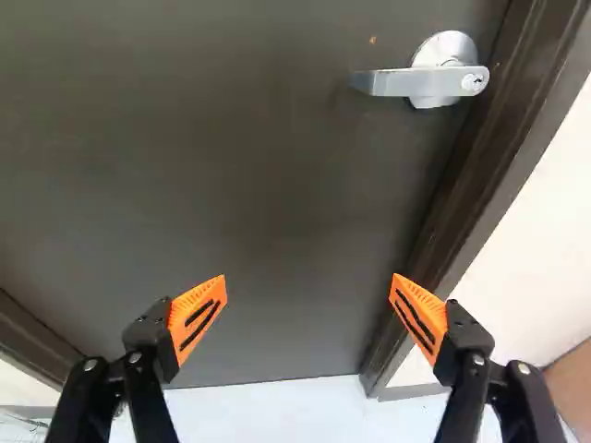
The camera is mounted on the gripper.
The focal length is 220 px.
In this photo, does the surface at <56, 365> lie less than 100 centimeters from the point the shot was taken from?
Yep
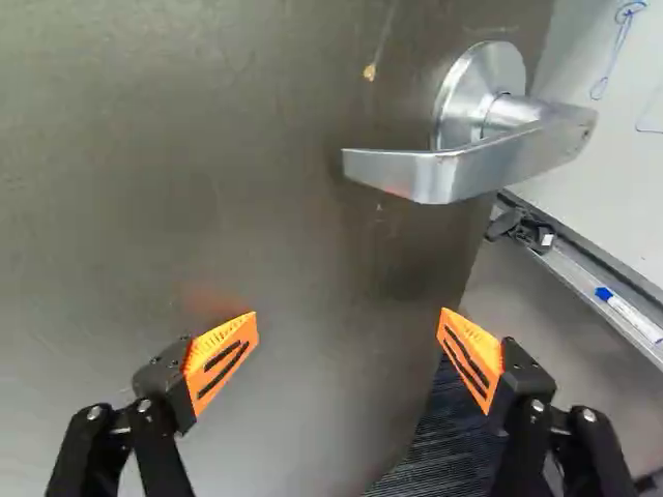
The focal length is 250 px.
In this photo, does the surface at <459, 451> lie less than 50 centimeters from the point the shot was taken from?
Nope
